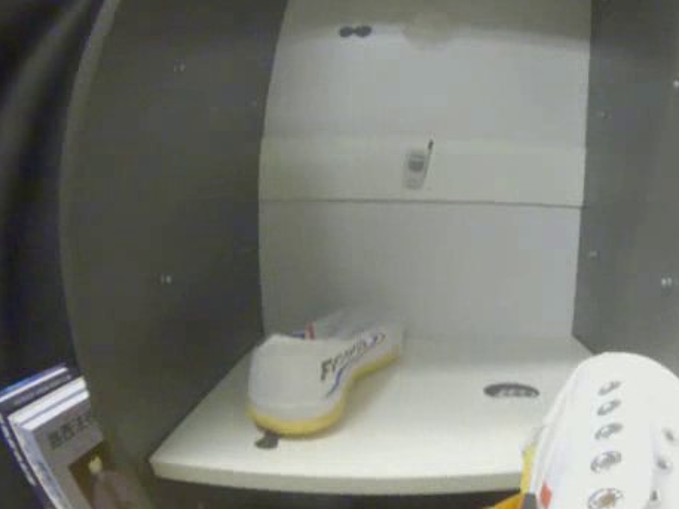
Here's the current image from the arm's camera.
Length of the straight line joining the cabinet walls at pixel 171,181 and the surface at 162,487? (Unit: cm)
Looks like 23.0cm.
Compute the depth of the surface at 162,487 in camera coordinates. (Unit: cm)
Around 27.3cm.
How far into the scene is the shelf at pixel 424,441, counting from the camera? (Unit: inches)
Approximately 10.8in.
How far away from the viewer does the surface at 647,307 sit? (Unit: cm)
The surface at 647,307 sits about 30.0cm away.
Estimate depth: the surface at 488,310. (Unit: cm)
50.2cm.
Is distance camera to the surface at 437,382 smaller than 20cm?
nope
